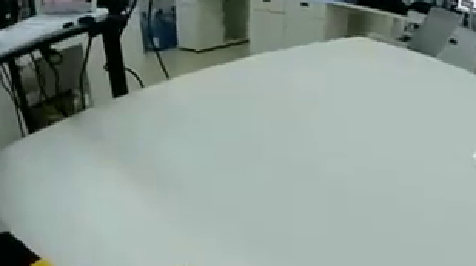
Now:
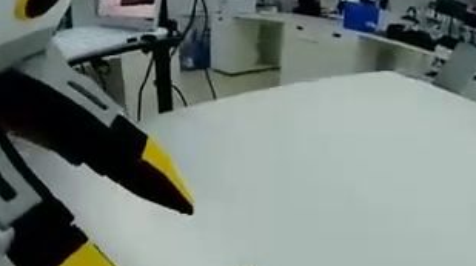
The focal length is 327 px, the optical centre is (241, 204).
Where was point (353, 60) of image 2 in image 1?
[322, 28]
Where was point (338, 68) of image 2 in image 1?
[306, 37]
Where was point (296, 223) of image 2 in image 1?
[257, 225]
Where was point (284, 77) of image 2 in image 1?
[252, 49]
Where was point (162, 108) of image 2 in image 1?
[116, 93]
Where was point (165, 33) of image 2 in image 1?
[106, 13]
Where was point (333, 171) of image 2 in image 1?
[301, 154]
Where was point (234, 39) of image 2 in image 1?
[200, 15]
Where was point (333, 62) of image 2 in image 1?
[301, 31]
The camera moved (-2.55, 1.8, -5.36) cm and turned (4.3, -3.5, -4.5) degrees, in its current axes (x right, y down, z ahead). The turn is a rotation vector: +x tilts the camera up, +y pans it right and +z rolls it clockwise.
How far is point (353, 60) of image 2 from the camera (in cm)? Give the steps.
In image 1: (322, 28)
Lens distortion: too large to triangulate
Depth ≈ 229.6 cm
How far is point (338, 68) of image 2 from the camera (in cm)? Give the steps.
In image 1: (306, 37)
Lens distortion: too large to triangulate
Depth ≈ 240.6 cm
